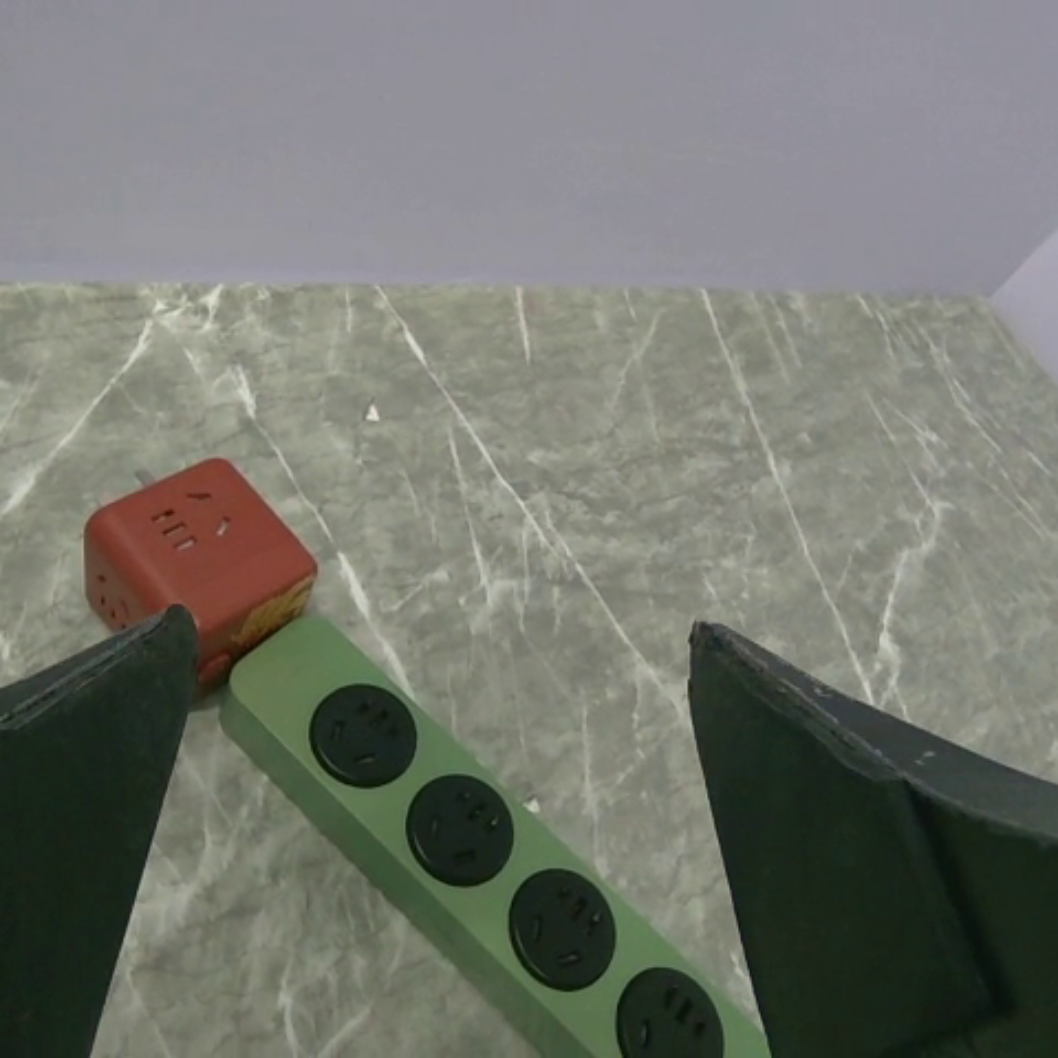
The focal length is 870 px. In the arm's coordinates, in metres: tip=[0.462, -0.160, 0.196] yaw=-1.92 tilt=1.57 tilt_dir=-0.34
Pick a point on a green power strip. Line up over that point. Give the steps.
Green power strip: at (567, 959)
Spot straight below the gripper: (277, 915)
Error right in the picture ≈ 0.089 m
Error up in the picture ≈ -0.012 m
Picture right, in the arm's axes = (cos(yaw), sin(yaw)) = (cos(-1.92), sin(-1.92)) = (-0.342, -0.940)
Picture up, in the arm's axes = (-sin(yaw), cos(yaw)) = (0.940, -0.342)
Move = error right × picture right + error up × picture up = 0.089 × (-0.342, -0.940) + (-0.012) × (0.940, -0.342) = (-0.042, -0.080) m
Goal = tip + move = (0.462, -0.160) + (-0.042, -0.080) = (0.420, -0.240) m
Distance to move = √((-0.042)² + (-0.080)²) = 0.090 m
Lined up already (within 0.02 m)? 0.090 ≥ 0.02, so no
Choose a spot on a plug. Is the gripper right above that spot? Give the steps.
Plug: at (195, 541)
Spot straight below the gripper: (277, 915)
Error right in the picture ≈ -0.051 m
Error up in the picture ≈ 0.094 m
Picture right, in the arm's axes = (cos(yaw), sin(yaw)) = (cos(-1.92), sin(-1.92)) = (-0.342, -0.940)
Picture up, in the arm's axes = (-sin(yaw), cos(yaw)) = (0.940, -0.342)
Move = error right × picture right + error up × picture up = -0.051 × (-0.342, -0.940) + 0.094 × (0.940, -0.342) = (0.106, 0.016) m
Goal = tip + move = (0.462, -0.160) + (0.106, 0.016) = (0.568, -0.144) m
Distance to move = √(0.106² + 0.016²) = 0.107 m
Lined up (within 0.02 m)? 0.107 ≥ 0.02, so no
